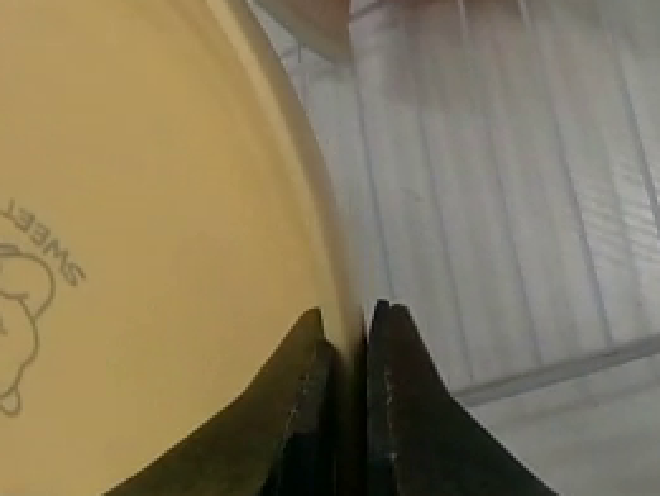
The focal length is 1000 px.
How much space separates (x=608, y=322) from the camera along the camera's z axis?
0.38 metres

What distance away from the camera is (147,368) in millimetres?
187

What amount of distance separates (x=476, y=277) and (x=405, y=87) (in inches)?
3.98

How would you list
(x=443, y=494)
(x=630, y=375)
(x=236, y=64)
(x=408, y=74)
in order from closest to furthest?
(x=443, y=494), (x=236, y=64), (x=630, y=375), (x=408, y=74)

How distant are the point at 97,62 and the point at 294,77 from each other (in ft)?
1.10

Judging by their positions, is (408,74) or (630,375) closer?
(630,375)

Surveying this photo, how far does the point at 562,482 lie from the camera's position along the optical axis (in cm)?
37.9

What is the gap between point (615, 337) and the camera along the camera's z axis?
0.38 m

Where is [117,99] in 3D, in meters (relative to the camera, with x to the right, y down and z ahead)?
(-0.037, -0.026, 0.178)

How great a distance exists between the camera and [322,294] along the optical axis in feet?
0.44

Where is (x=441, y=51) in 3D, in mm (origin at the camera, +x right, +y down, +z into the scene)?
(52, -90, 455)

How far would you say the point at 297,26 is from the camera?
0.43 meters

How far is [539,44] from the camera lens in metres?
0.42

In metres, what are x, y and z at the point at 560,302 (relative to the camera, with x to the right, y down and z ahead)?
(0.091, 0.021, 0.393)

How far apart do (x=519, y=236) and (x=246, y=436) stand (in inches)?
12.80

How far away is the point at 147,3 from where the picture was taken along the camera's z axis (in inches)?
6.68

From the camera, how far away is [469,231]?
426 millimetres

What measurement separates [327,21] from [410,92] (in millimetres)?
51

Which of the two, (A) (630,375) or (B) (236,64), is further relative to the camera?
(A) (630,375)

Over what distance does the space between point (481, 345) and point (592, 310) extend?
1.99 inches

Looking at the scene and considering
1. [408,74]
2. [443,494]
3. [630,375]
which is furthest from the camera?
[408,74]

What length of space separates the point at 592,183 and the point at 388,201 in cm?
10.0
